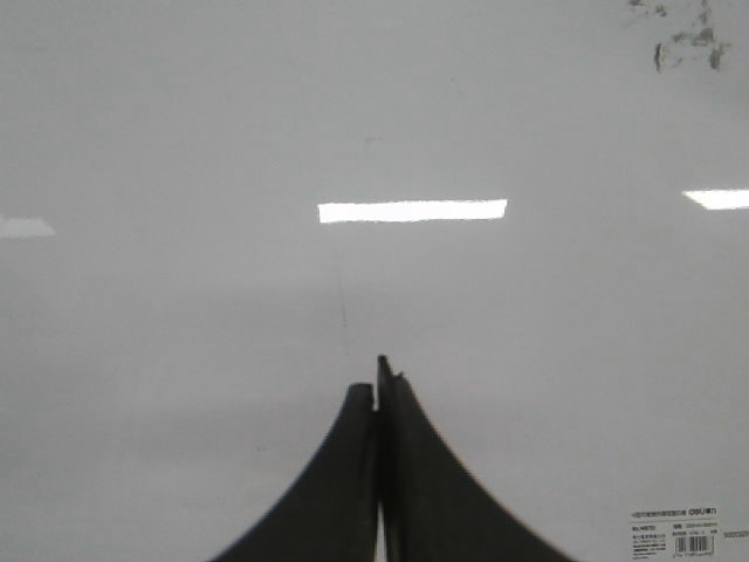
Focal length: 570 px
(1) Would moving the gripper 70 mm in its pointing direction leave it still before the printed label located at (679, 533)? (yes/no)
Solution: Yes
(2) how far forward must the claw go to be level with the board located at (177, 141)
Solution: 22.0 cm from the fingertips.
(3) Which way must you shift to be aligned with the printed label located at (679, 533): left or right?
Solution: Right, judging by the image.
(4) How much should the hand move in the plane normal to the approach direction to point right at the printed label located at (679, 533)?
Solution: Go 16.8 cm to the right and 18.2 cm down.
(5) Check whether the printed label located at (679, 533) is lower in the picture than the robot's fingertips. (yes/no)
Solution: Yes.
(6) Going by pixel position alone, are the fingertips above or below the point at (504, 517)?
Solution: In the picture, the fingertips are above the point at (504, 517).
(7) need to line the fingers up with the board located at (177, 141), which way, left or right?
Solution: Going by the photo, left.
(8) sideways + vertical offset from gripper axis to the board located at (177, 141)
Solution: The in-plane displacement from the gripper axis to the board located at (177, 141) amounts to 11.0 cm to the left and 2.5 cm up.
